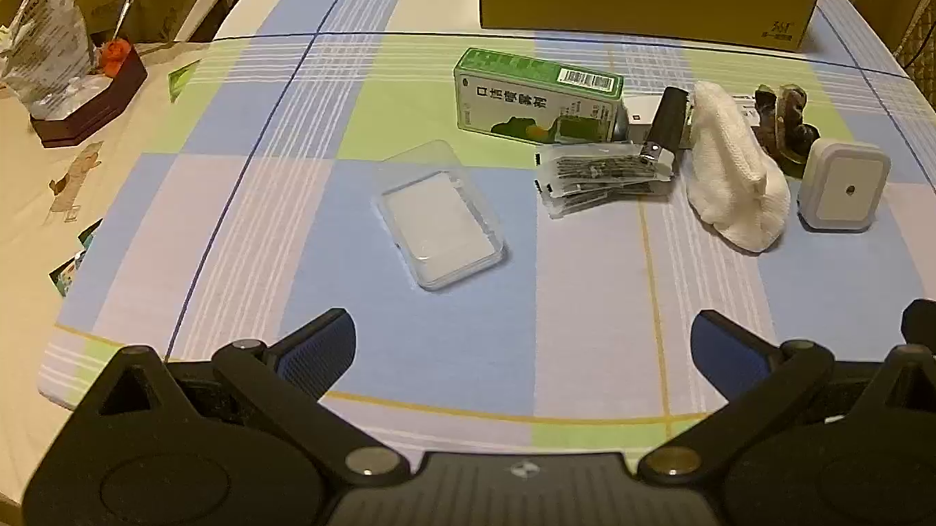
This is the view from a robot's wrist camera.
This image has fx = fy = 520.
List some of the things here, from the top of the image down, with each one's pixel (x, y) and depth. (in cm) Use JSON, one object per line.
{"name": "green and white box", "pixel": [501, 93], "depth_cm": 35.5}
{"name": "small plastic packet", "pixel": [567, 169], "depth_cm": 33.4}
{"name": "white sock", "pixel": [733, 186], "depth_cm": 29.9}
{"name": "small plastic packet", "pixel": [558, 207], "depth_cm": 33.8}
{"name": "clear plastic case", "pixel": [445, 231], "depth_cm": 32.6}

